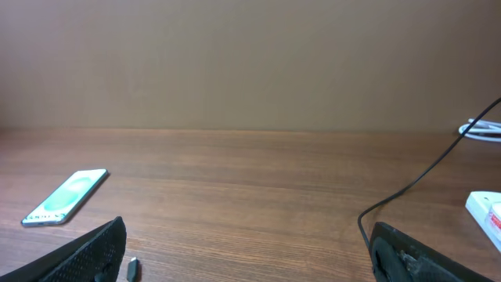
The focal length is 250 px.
[request] would 10 cm of forward travel leave the gripper short of the phone
[reply] yep
[request] I need to line up with the phone. How far sideways?
[reply] 30.7 cm to the left
